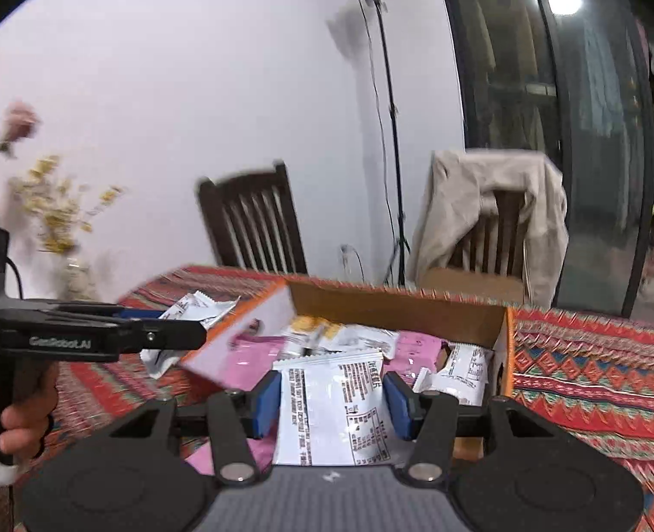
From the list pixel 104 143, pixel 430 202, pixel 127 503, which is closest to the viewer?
pixel 127 503

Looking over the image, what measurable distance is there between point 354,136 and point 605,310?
192.1 centimetres

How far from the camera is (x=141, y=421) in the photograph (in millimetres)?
70

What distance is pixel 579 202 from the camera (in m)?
1.500

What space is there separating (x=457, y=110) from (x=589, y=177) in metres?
0.953

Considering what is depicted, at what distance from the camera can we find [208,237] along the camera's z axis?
0.933 m

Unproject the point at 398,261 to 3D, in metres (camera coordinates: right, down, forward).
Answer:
(0.398, -0.031, 1.750)

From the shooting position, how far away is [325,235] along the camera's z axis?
1528 mm

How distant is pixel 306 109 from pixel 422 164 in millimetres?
703

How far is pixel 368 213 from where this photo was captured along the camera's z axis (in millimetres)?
1917

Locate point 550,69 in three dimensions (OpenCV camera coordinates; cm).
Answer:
(124.7, -117.9, 122.7)

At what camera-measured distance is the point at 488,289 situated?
0.964 m

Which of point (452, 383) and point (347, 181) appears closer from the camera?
point (452, 383)

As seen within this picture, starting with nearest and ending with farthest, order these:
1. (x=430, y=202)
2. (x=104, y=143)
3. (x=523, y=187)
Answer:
(x=104, y=143), (x=523, y=187), (x=430, y=202)

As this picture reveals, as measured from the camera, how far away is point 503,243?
3.311 ft

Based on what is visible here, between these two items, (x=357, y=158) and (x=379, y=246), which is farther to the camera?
(x=379, y=246)

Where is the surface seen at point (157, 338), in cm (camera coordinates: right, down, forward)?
(-8.3, 3.3, 13.8)

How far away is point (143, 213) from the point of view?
0.734m

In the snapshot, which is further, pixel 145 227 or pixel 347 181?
pixel 347 181

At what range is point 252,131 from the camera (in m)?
1.041

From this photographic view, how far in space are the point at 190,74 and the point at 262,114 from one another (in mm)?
344

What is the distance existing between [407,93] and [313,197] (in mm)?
814

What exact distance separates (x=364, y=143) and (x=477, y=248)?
1.019 meters
